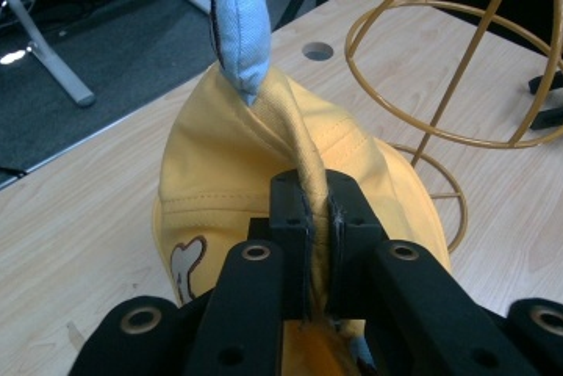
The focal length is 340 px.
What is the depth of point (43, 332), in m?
0.300
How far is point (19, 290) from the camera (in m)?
0.321
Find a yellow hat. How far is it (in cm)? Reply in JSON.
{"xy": [238, 141], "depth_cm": 12.7}
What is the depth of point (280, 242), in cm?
8.0
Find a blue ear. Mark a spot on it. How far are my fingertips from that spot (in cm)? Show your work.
Where the fingertips would meet: at (309, 207), depth ≈ 11.2 cm
Blue ear: at (244, 50), depth ≈ 9.7 cm
Forward = object depth - fingertip depth = 9.7 - 11.2 = -1.5 cm
Right of the fingertips ≈ -2.0 cm
Down from the fingertips ≈ -4.6 cm
Distance = √(forward² + right² + down²) = √((-1.5)² + (-2.0)² + (-4.6)²) = 5.2 cm
